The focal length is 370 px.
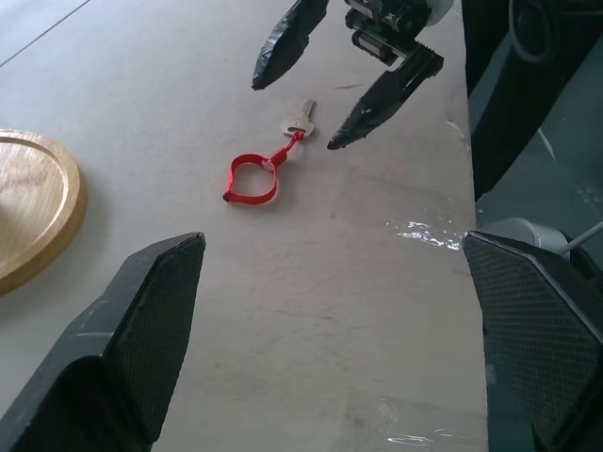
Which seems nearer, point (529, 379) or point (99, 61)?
point (529, 379)

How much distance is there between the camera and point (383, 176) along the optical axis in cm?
27.2

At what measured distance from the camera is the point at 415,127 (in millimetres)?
310

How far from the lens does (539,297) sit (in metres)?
0.068

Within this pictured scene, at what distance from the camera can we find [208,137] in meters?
0.279

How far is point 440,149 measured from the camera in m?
0.297

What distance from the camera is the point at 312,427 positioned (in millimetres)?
168

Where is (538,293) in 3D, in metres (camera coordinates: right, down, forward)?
(0.044, 0.012, 0.069)

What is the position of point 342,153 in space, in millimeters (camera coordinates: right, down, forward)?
(31, -57, 283)

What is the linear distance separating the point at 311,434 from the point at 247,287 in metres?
0.081

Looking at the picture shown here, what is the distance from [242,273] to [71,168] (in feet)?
0.448

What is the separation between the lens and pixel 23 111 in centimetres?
27.6

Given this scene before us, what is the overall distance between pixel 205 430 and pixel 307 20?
25.8 cm

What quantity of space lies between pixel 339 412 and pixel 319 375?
0.019m

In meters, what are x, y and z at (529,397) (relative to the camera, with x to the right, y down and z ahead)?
(0.045, 0.033, 0.072)

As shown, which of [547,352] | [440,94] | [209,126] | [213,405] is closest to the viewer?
[547,352]

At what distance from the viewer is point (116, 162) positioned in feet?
0.842

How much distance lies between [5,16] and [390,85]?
37.8 cm

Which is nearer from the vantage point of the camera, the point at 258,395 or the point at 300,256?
the point at 258,395

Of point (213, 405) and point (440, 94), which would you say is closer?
point (213, 405)

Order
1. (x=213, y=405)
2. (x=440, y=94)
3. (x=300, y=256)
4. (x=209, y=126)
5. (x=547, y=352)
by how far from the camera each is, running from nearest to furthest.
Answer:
1. (x=547, y=352)
2. (x=213, y=405)
3. (x=300, y=256)
4. (x=209, y=126)
5. (x=440, y=94)

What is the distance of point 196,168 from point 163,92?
0.307ft

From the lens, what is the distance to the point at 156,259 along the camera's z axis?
7.4 centimetres
